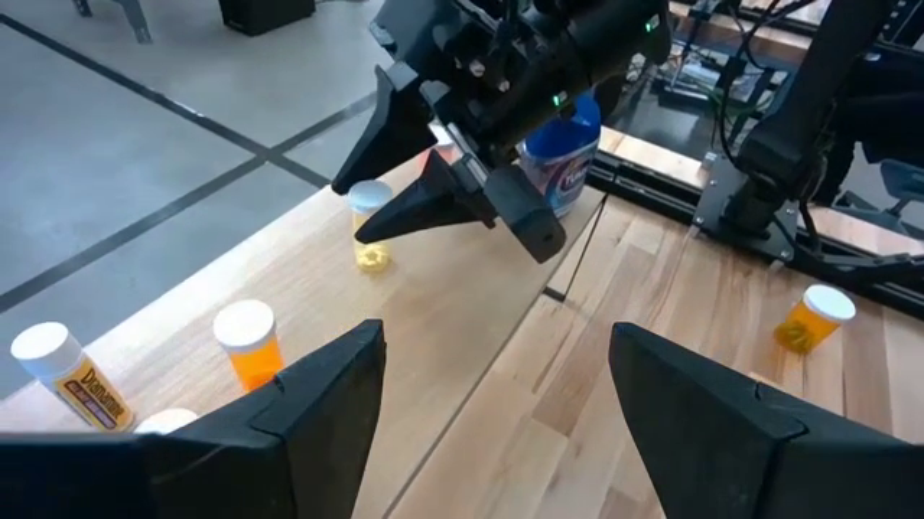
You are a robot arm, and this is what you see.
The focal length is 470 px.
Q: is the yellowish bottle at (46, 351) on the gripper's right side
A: no
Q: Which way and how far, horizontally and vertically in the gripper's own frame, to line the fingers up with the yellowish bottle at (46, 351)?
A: 17.9 cm to the left, 4.2 cm down
